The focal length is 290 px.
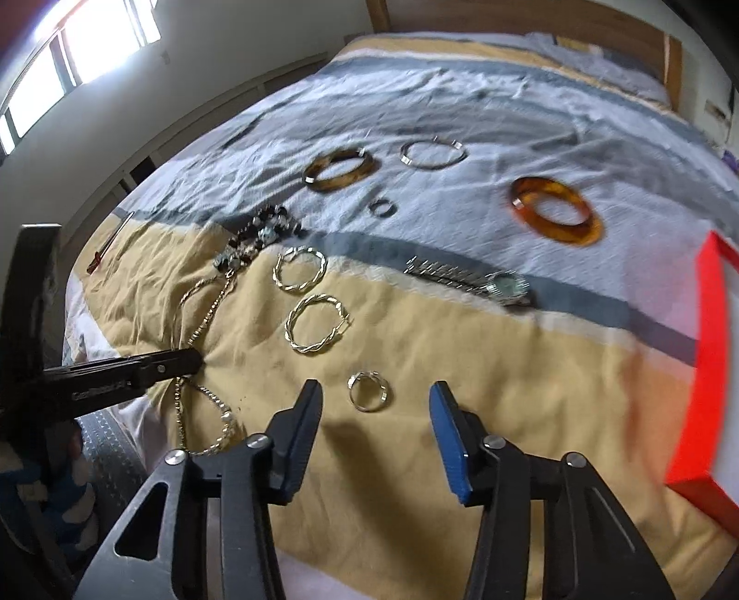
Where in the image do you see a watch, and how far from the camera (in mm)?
(476, 279), 160 mm

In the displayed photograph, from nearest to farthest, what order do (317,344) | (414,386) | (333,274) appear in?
(414,386) → (317,344) → (333,274)

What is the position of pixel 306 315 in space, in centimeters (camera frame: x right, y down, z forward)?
(-4.2, 0.0, 16.9)

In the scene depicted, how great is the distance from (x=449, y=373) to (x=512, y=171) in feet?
0.67

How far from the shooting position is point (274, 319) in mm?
172

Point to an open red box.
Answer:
(705, 369)

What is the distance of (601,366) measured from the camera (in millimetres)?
113

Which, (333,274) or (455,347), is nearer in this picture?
(455,347)

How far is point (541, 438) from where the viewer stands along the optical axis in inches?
4.12

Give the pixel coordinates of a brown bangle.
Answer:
[339, 168]

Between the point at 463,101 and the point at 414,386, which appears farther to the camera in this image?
the point at 463,101

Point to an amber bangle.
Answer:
[557,209]

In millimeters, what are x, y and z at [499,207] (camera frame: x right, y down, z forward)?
(94, -81, 192)

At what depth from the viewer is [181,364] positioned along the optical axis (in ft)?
0.48

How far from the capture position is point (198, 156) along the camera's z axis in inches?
18.30

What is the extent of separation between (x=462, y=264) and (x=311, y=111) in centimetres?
48.4

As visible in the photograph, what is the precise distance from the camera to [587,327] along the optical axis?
0.420 ft

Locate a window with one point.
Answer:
(68, 61)

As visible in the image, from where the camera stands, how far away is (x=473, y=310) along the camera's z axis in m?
0.15

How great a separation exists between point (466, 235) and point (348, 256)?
0.08 metres

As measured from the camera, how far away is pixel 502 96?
0.37 m

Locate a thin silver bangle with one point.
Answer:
(433,153)
